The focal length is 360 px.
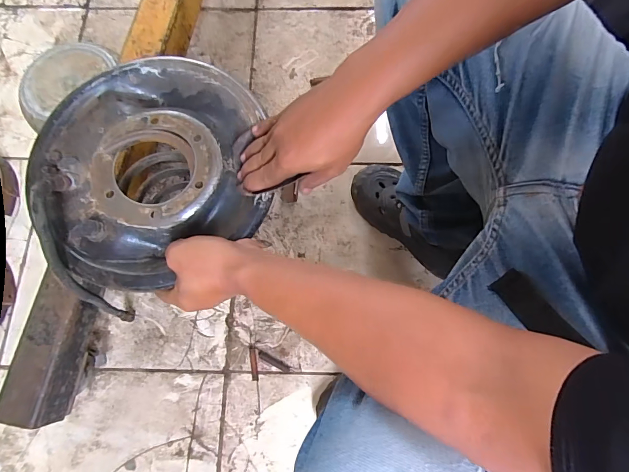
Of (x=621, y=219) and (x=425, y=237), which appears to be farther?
(x=425, y=237)

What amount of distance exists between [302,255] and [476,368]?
19.20 inches

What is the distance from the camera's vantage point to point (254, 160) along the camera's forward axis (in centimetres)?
36.9

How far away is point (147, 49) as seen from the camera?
0.600 m

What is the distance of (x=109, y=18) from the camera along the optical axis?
0.823 m

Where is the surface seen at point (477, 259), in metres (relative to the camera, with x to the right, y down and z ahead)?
(0.156, 0.023, 0.340)

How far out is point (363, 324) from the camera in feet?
0.780

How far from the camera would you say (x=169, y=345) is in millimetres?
627

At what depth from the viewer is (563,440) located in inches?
6.06

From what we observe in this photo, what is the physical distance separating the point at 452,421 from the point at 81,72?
776 millimetres

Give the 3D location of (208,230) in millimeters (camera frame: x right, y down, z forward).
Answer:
(-117, -7, 389)

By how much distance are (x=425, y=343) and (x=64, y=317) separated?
488mm

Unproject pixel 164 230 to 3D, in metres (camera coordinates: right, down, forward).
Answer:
(-0.162, -0.006, 0.383)

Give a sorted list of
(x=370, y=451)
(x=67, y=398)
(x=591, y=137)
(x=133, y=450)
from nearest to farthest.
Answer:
1. (x=370, y=451)
2. (x=591, y=137)
3. (x=67, y=398)
4. (x=133, y=450)

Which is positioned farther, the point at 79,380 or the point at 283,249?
the point at 283,249

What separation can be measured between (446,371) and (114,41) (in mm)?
974

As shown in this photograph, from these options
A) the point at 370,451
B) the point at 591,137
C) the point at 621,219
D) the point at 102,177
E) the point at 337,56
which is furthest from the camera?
the point at 337,56

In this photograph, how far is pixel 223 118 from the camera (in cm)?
42.0

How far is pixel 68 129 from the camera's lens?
0.402 meters

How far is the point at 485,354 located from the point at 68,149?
0.450 m

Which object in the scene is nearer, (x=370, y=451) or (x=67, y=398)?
(x=370, y=451)

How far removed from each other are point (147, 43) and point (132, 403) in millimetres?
612

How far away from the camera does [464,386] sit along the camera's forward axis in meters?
0.194
